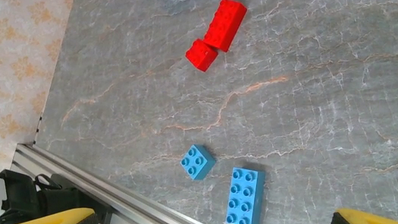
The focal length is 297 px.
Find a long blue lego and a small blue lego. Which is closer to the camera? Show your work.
Long blue lego: pixel (244, 197), depth ≈ 32.0 cm
Small blue lego: pixel (197, 162), depth ≈ 36.7 cm
Compare the depths: 32.0 < 36.7
Closer: long blue lego
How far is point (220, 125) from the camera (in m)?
0.379
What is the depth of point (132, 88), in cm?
50.0
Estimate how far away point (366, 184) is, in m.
0.271
